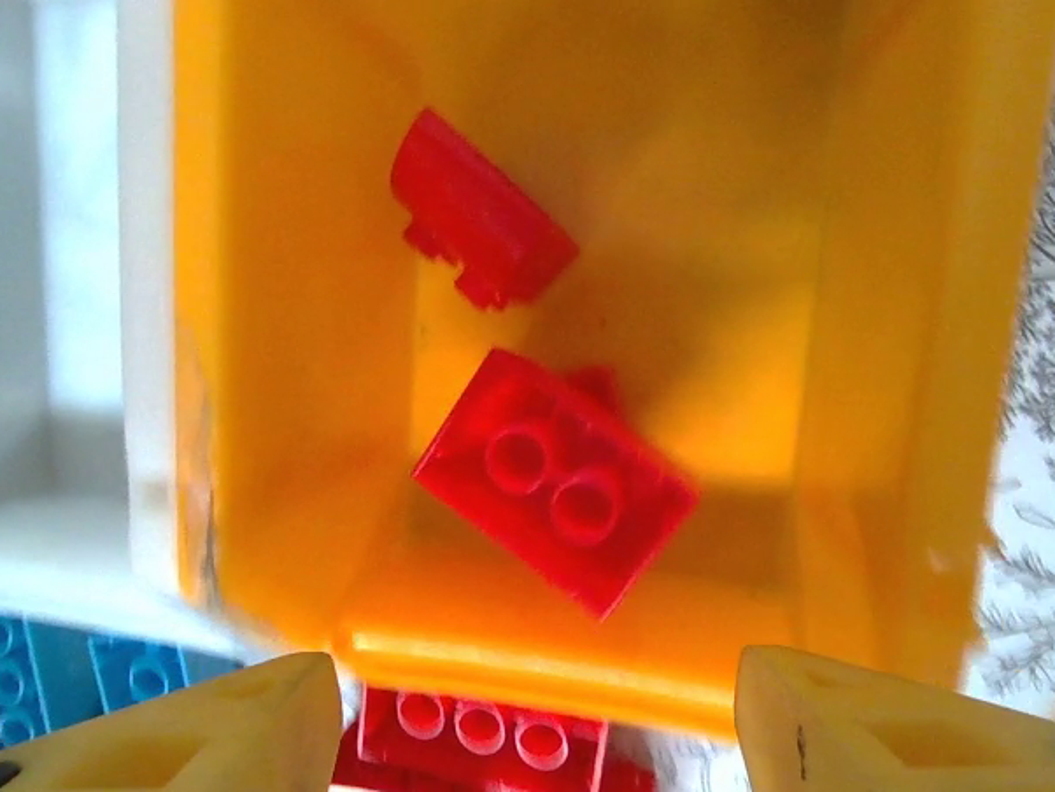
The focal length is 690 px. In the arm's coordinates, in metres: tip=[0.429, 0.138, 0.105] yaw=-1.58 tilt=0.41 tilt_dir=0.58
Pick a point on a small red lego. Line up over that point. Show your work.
Small red lego: at (533, 757)
Where the gripper would land: (585, 581)
Error right in the picture ≈ -0.018 m
Error up in the picture ≈ -0.054 m
Picture right, in the arm's axes = (cos(yaw), sin(yaw)) = (cos(-1.58), sin(-1.58)) = (-0.009, -1.000)
Picture up, in the arm's axes = (-sin(yaw), cos(yaw)) = (1.000, -0.009)
Move = error right × picture right + error up × picture up = -0.018 × (-0.009, -1.000) + (-0.054) × (1.000, -0.009) = (-0.054, 0.018) m
New position = tip + move = (0.429, 0.138) + (-0.054, 0.018) = (0.375, 0.156) m
Distance to move = √((-0.054)² + 0.018²) = 0.057 m
Lined up before the move (within 0.02 m)? 0.057 ≥ 0.02, so no
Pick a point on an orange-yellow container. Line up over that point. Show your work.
Orange-yellow container: at (791, 183)
Where the gripper would land: (585, 581)
Error right in the picture ≈ 0.041 m
Error up in the picture ≈ 0.082 m
Picture right, in the arm's axes = (cos(yaw), sin(yaw)) = (cos(-1.58), sin(-1.58)) = (-0.009, -1.000)
Picture up, in the arm's axes = (-sin(yaw), cos(yaw)) = (1.000, -0.009)
Move = error right × picture right + error up × picture up = 0.041 × (-0.009, -1.000) + 0.082 × (1.000, -0.009) = (0.082, -0.042) m
New position = tip + move = (0.429, 0.138) + (0.082, -0.042) = (0.511, 0.096) m
Distance to move = √(0.082² + (-0.042)²) = 0.092 m
Lined up before the move (within 0.02 m)? 0.092 ≥ 0.02, so no
